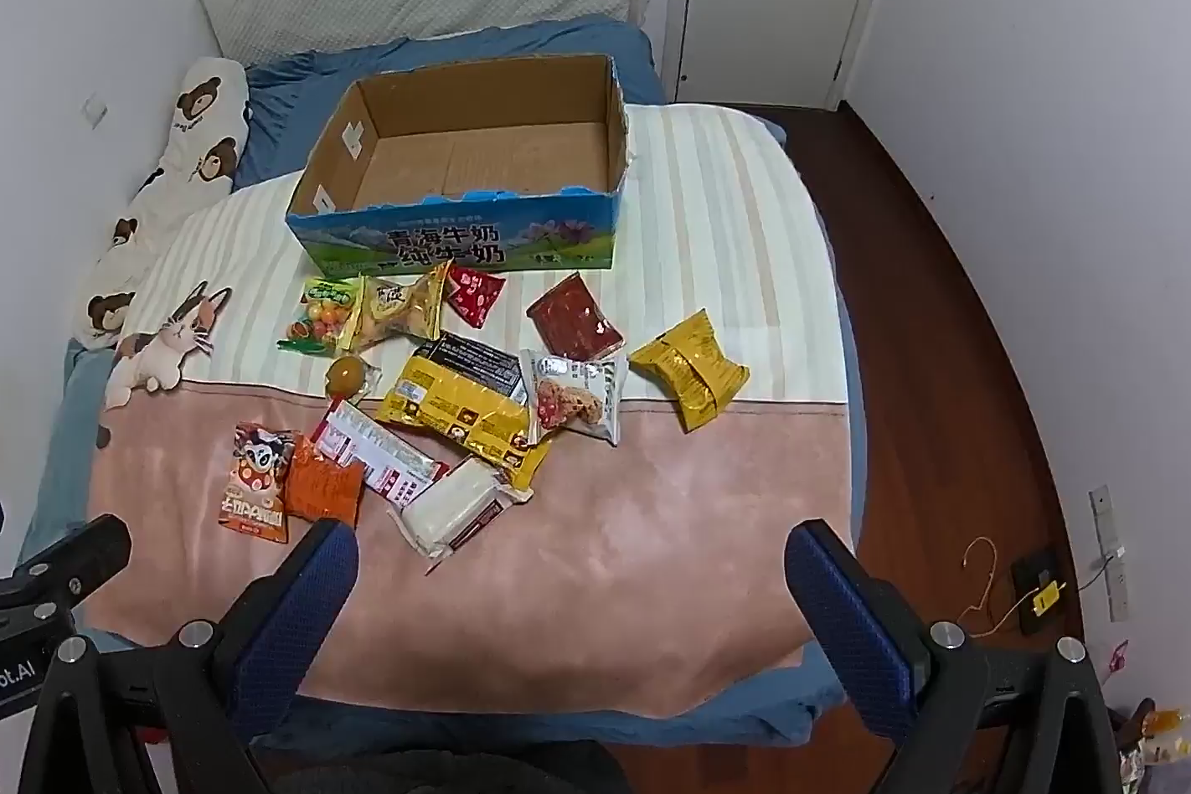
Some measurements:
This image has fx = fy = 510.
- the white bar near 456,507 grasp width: 5.2cm
